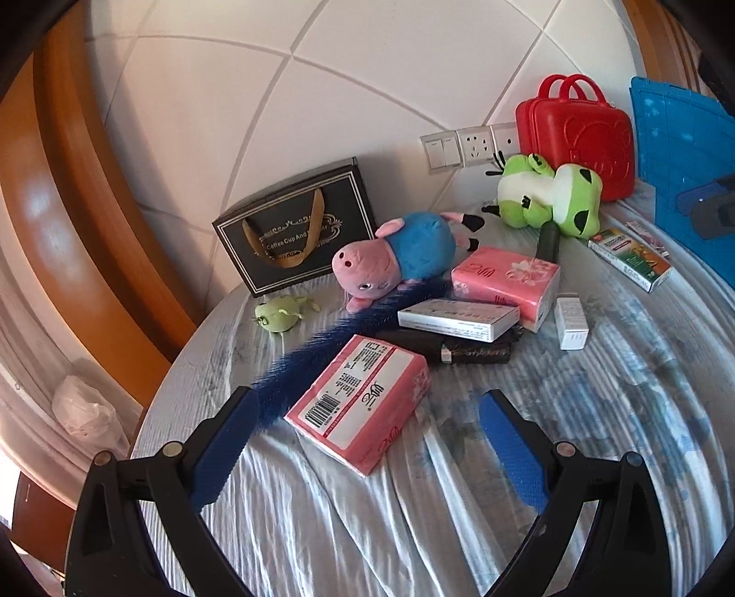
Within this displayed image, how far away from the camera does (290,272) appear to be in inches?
20.16

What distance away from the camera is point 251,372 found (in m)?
0.376

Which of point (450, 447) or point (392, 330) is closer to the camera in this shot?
point (450, 447)

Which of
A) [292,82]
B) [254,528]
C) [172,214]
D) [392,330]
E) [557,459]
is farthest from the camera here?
[172,214]

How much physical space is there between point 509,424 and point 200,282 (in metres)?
0.723

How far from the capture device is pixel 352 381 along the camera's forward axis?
0.247 m

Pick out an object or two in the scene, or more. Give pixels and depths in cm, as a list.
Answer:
- red case [575, 137]: 34.0 cm
- green frog plush [546, 194]: 37.8 cm
- pig plush [394, 258]: 36.6 cm
- small white box [571, 323]: 23.7 cm
- small green toy [279, 314]: 38.9 cm
- black pouch [465, 352]: 26.9 cm

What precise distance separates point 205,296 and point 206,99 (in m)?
0.484

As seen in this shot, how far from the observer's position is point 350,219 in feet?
1.506

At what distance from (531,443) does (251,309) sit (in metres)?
0.522

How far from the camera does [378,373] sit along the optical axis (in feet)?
0.801

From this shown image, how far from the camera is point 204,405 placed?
13.95 inches

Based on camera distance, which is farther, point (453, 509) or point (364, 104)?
point (364, 104)

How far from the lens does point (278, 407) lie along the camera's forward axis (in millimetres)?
276

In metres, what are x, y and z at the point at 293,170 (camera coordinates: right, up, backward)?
(-0.146, 0.283, -0.507)

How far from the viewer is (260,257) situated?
488 millimetres

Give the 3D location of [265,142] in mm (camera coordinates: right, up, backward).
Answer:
(-200, 334, -463)

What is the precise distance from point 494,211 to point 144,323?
804mm
